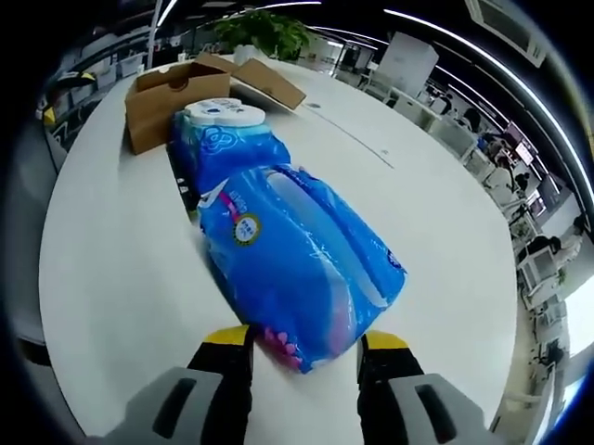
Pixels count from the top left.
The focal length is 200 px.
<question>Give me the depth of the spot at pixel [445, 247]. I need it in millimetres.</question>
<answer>roughly 233 millimetres</answer>
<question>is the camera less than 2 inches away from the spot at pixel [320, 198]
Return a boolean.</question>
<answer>false</answer>
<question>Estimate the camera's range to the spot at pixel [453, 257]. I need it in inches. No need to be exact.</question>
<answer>roughly 9 inches</answer>
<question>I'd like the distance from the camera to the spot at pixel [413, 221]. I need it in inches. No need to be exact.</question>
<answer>roughly 9 inches</answer>
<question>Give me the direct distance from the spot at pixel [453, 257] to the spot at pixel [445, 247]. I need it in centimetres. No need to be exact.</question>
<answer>roughly 2 centimetres</answer>
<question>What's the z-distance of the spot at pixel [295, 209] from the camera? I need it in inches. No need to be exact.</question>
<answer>roughly 4 inches</answer>
